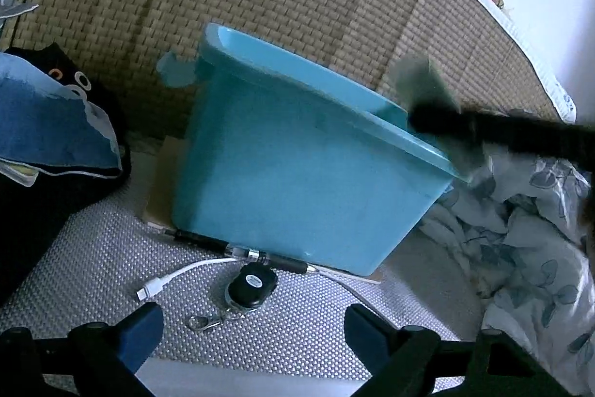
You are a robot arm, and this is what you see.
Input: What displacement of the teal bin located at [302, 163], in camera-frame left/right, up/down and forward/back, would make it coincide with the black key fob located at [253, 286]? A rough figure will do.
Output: Left: 4 cm, down: 9 cm, forward: 1 cm
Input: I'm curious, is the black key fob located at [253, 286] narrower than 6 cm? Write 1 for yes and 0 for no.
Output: 1
